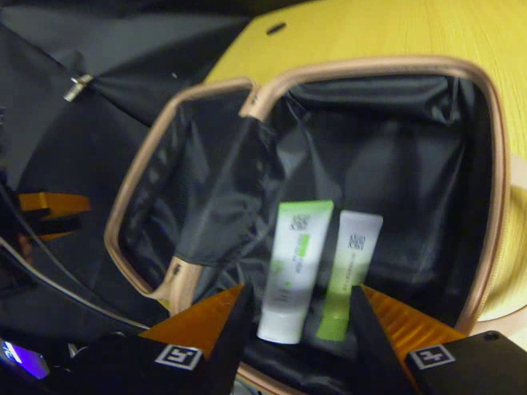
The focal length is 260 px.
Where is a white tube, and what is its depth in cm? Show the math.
Position in the image: (303, 217)
Edge pixels: (270, 265), (316, 274)
Span in pixels = sqrt((316 - 270)^2 + (274 - 265)^2) = 47 px
True span: about 4.1 cm
Distance = focal length * true span / span in pixels = 260 * 4.1 / 47 = 22.7 cm
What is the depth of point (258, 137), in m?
0.253
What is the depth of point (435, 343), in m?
0.073
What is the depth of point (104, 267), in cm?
66.4
